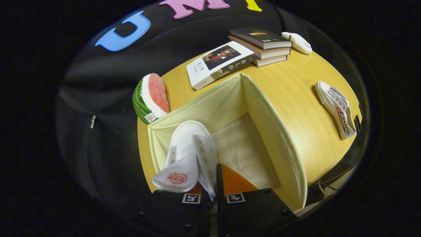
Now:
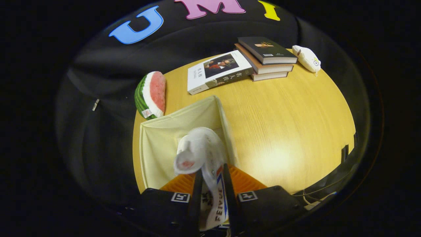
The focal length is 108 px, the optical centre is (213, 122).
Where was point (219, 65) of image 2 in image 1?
[219, 56]
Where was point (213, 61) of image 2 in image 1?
[211, 53]
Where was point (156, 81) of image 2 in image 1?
[154, 82]
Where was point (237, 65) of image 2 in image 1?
[239, 53]
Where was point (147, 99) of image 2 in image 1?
[148, 102]
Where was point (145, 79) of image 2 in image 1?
[141, 82]
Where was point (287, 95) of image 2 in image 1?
[294, 76]
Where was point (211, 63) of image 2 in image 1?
[210, 55]
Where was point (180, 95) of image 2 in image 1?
[184, 93]
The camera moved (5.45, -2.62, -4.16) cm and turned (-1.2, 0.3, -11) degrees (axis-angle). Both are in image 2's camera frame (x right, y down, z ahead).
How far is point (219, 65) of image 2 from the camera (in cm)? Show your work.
Same point in image 1: (219, 56)
Lens distortion: too large to triangulate
Depth by eye ≈ 38.0 cm
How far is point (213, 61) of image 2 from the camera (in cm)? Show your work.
Same point in image 1: (211, 53)
Lens distortion: too large to triangulate
Depth by eye ≈ 40.7 cm
